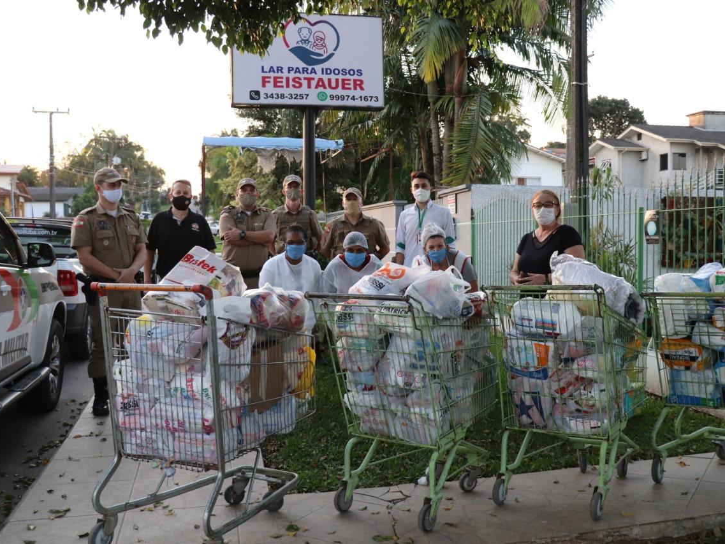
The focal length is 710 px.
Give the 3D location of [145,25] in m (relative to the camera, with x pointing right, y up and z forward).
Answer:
(-1.73, 1.97, 5.70)

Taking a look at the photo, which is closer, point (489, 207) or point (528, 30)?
point (489, 207)

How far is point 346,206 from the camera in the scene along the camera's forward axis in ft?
25.8

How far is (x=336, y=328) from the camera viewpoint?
3.84m

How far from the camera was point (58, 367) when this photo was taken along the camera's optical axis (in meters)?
6.96

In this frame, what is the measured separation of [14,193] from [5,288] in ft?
227

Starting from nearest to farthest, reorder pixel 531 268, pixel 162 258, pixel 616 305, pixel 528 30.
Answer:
1. pixel 616 305
2. pixel 531 268
3. pixel 162 258
4. pixel 528 30

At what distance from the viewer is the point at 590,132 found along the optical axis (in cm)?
6373

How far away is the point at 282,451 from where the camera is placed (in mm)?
5277

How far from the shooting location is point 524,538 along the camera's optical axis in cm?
369

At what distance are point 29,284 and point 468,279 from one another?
3.69m

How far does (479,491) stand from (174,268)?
229 cm

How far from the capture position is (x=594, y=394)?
381cm

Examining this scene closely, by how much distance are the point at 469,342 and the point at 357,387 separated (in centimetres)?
67

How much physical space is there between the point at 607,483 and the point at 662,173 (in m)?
40.5

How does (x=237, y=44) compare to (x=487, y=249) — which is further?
(x=487, y=249)

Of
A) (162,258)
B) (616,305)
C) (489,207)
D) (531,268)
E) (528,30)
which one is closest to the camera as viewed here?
(616,305)

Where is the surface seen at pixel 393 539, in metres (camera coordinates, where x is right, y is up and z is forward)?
(0.16, -1.41, 3.74)

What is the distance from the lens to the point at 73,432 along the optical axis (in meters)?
6.00

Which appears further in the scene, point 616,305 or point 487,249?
point 487,249

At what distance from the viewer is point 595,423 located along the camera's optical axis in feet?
12.5

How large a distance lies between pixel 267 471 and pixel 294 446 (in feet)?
4.54

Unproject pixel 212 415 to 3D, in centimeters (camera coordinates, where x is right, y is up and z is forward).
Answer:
(-73, -70, 349)
